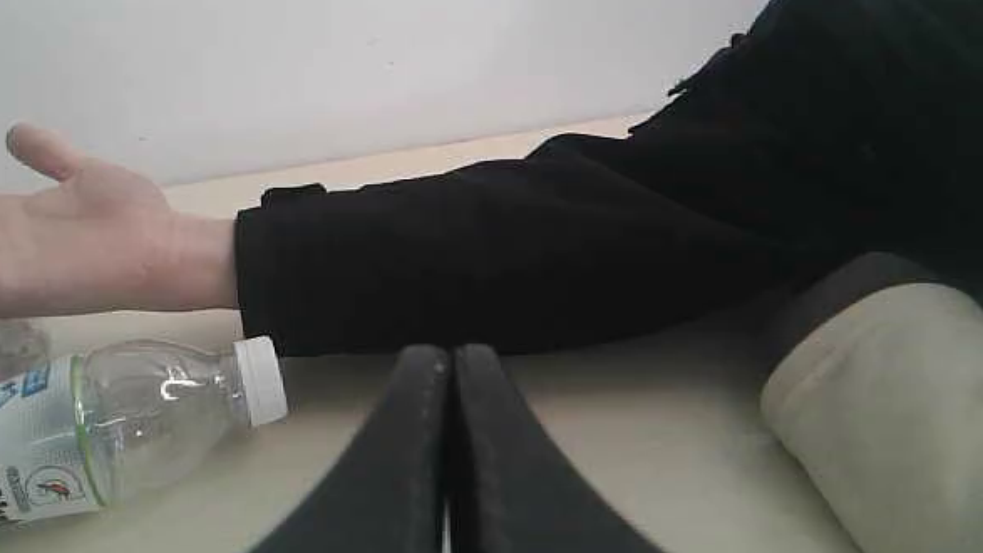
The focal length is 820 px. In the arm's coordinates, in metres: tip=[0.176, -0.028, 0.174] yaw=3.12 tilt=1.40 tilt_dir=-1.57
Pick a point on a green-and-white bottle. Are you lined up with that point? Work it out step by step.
Green-and-white bottle: at (62, 436)
Where the gripper would land if lowered straight down: below the picture
Gap right in the picture ~ -0.172 m
Gap up in the picture ~ 0.156 m
Picture right, in the arm's axes = (cos(yaw), sin(yaw)) = (cos(3.12), sin(3.12)) = (-1.000, 0.022)
Picture up, in the arm's axes = (-sin(yaw), cos(yaw)) = (-0.022, -1.000)
Move = gap right * picture right + gap up * picture up = -0.172 * (-1.000, 0.022) + 0.156 * (-0.022, -1.000) = (0.169, -0.160) m
Target = tip + move = (0.176, -0.028) + (0.169, -0.160) = (0.345, -0.188) m
Length of the move = sqrt(0.169**2 + (-0.160)**2) = 0.233 m
Lined up (within 0.02 m)? 0.233 >= 0.02, so no
